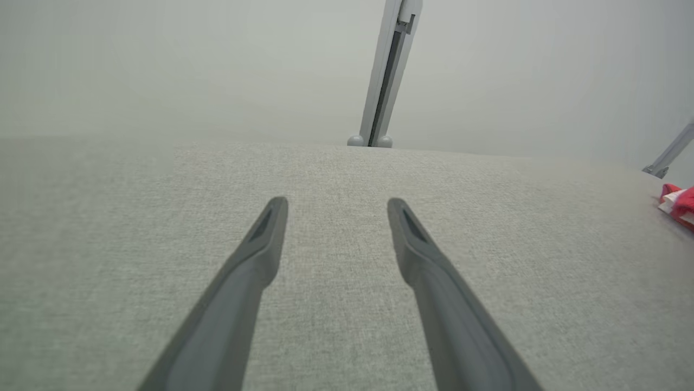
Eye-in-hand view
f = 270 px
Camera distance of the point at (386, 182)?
27.0 cm
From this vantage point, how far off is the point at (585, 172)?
38.1 cm
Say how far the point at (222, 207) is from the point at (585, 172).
48.8 cm
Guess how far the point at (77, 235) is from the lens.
17.0 cm
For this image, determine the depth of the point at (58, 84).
45.8 cm
